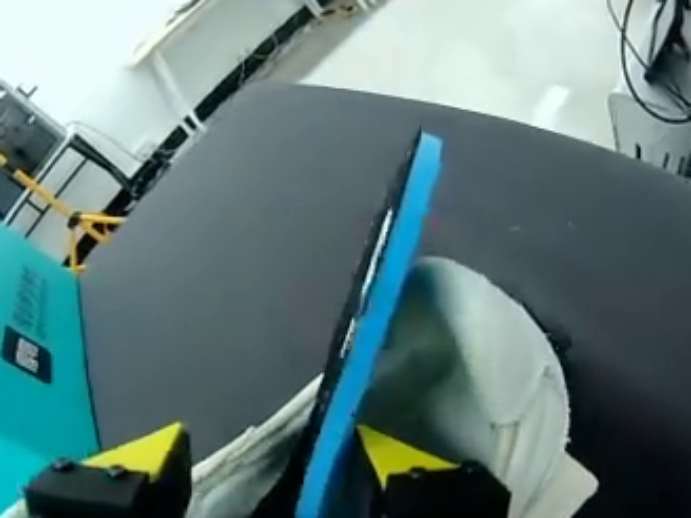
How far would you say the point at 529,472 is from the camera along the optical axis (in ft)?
0.319

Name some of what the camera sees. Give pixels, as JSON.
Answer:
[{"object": "shoe", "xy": [333, 451]}]

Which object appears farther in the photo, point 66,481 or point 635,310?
point 635,310

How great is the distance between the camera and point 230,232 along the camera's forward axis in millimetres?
400

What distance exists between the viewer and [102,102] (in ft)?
8.154

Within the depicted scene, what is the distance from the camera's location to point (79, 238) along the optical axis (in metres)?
2.375

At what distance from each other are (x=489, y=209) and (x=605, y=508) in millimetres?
178

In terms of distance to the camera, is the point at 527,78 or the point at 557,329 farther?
the point at 527,78

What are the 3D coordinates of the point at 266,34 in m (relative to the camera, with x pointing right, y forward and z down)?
(-0.517, 2.932, -1.652)

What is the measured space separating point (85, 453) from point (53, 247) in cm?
297.3

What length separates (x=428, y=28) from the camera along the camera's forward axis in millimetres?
2093

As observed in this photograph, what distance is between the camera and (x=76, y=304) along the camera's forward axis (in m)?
0.504

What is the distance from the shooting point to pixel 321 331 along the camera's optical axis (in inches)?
10.75

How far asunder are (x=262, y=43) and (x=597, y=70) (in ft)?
7.866

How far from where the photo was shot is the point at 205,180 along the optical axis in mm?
507

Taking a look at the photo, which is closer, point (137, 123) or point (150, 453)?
point (150, 453)

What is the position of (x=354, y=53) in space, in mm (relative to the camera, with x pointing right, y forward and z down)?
(92, 2347, -1164)

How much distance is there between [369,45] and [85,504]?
2.583 meters
